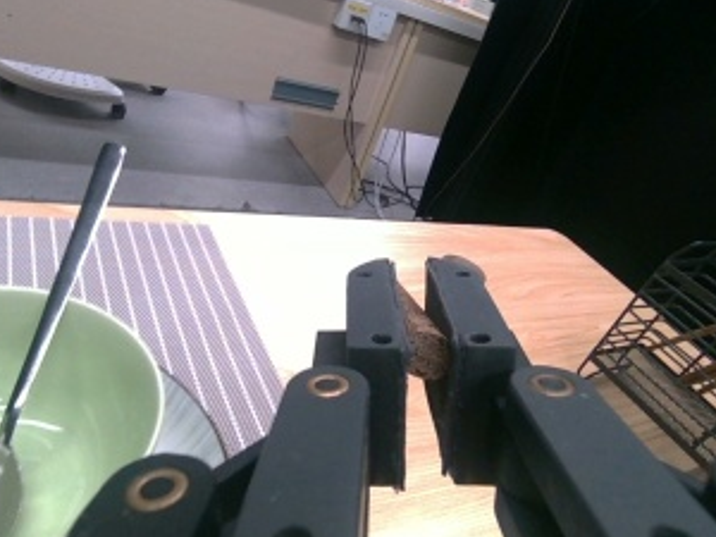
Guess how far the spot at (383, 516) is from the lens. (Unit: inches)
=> That's 10.6 in.
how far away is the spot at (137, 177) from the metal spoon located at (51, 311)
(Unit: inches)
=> 59.3 in or so.
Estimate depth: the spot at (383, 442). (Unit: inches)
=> I'd say 3.1 in.
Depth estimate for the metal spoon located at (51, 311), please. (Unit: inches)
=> It's roughly 8.1 in from the lens.
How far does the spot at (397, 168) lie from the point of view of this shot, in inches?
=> I'd estimate 81.1 in.
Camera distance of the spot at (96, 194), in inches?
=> Estimated at 8.5 in.
